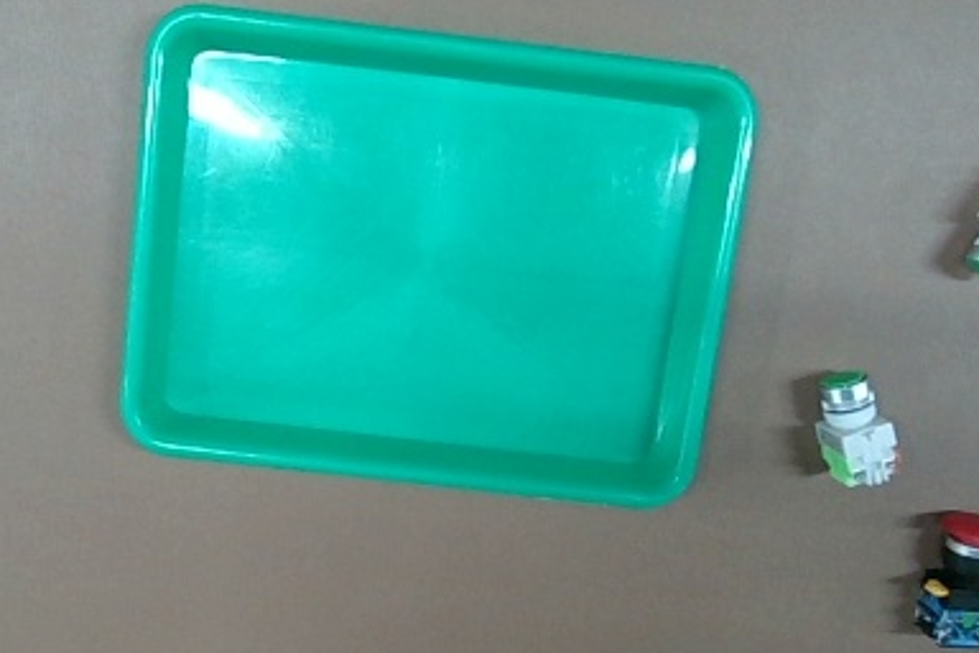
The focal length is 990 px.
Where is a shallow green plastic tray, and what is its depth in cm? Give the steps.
Pixel: (432, 256)
Edge pixels: (136, 223), (726, 293)
Span in pixels = √((726 − 136)² + (293 − 223)²) = 594 px
Real span ≈ 33.6 cm
Depth = focal length × real span / span in pixels = 990 × 33.6 / 594 = 56.0 cm
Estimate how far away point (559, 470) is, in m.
0.593
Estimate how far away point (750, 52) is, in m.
0.560
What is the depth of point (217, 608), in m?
0.622
